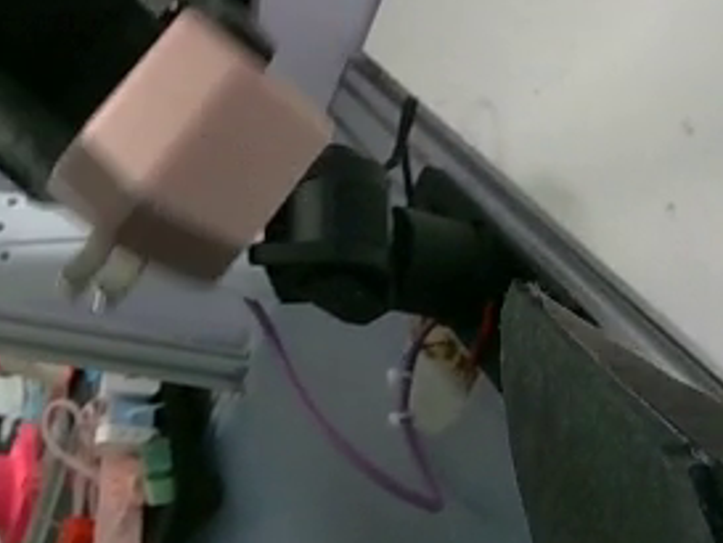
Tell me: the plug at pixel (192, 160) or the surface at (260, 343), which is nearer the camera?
plug at pixel (192, 160)
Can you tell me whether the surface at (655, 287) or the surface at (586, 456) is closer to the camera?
surface at (586, 456)
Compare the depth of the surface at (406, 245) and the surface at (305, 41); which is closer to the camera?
surface at (406, 245)
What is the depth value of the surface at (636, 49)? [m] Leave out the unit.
0.570
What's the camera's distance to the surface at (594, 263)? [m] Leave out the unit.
0.574
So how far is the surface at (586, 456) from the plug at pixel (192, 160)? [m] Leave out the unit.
0.099
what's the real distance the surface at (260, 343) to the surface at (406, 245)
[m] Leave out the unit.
0.356
